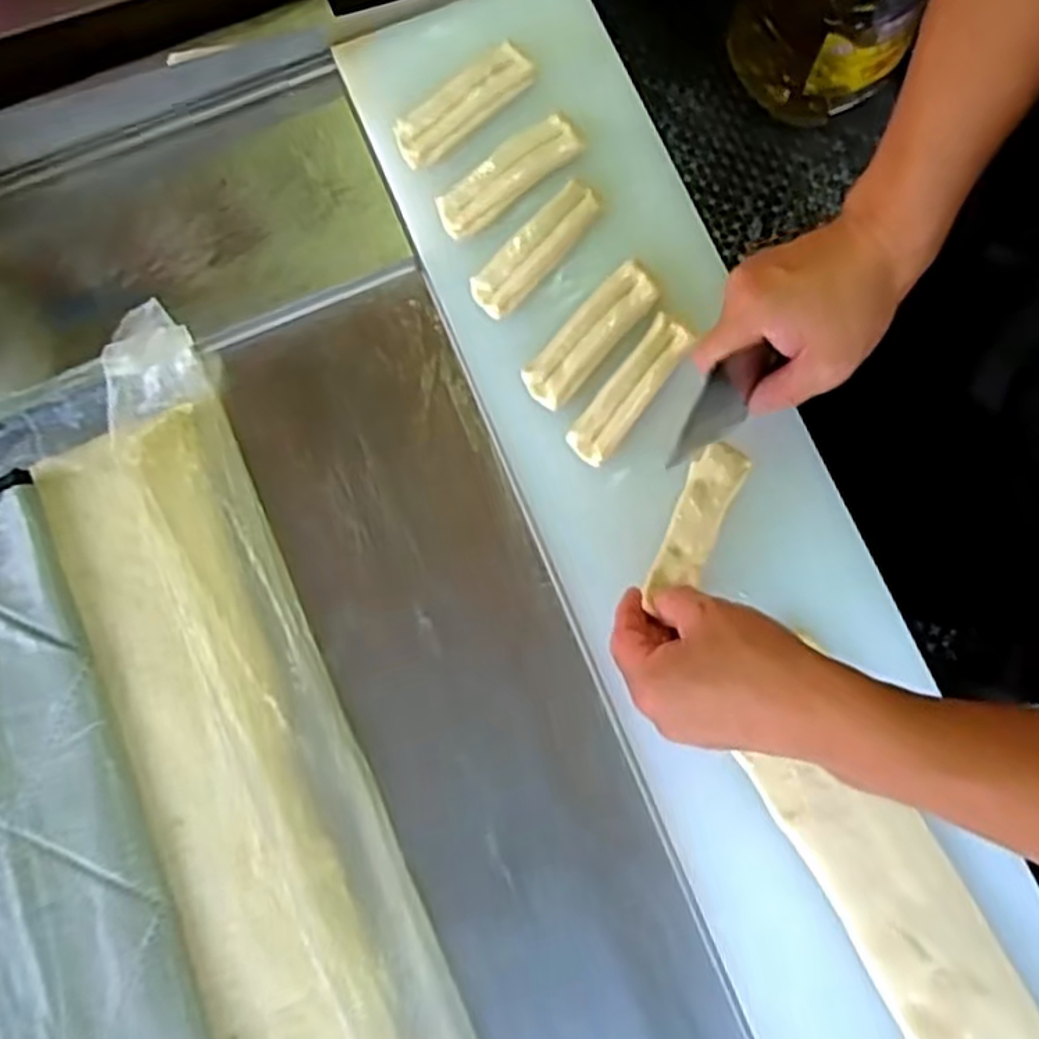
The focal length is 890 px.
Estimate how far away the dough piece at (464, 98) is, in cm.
60.2
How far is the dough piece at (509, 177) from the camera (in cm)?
59.2
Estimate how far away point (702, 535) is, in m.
0.520
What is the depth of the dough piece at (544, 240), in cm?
58.0
